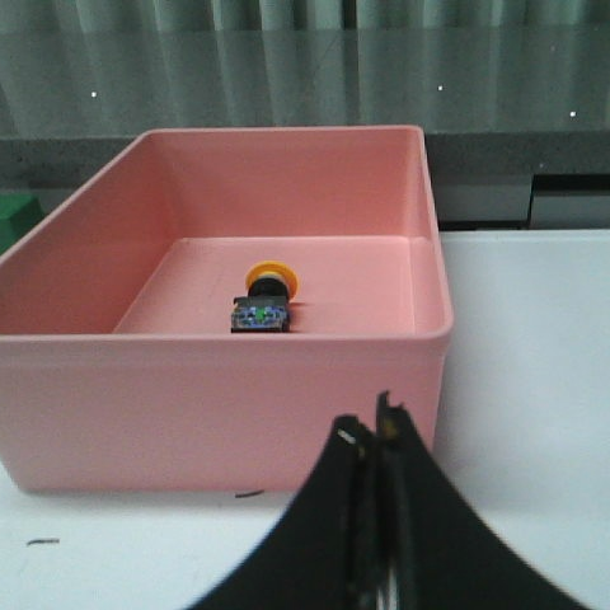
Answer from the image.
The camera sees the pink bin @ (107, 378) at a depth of two hundred eighty-five millimetres.
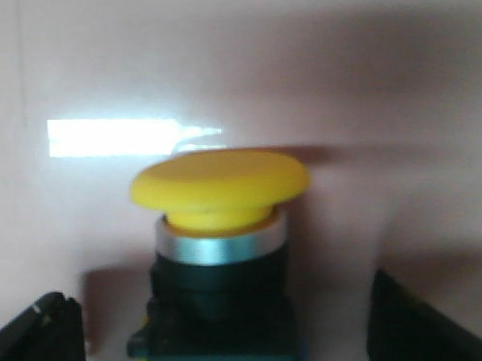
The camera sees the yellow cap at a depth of ninety-one millimetres.
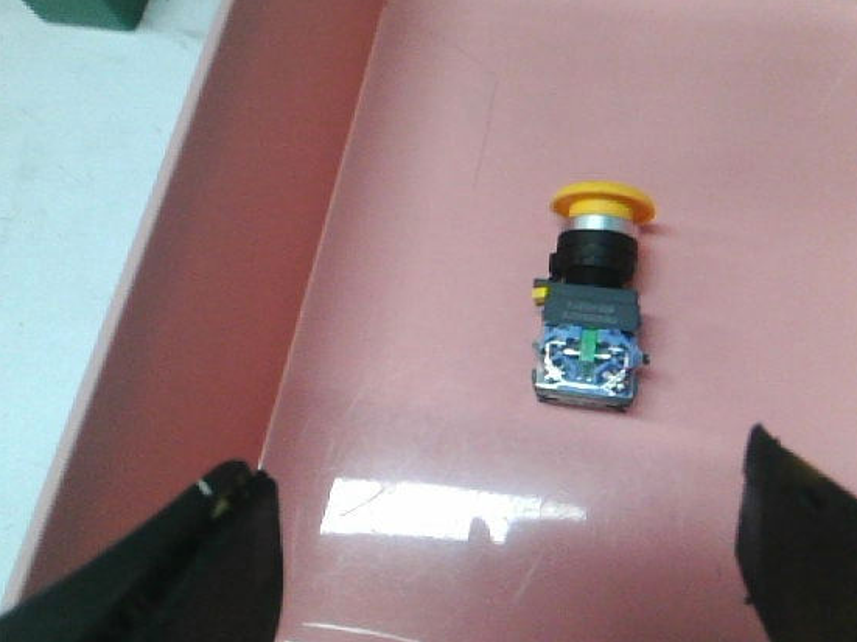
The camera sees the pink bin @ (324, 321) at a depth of three hundred one millimetres.
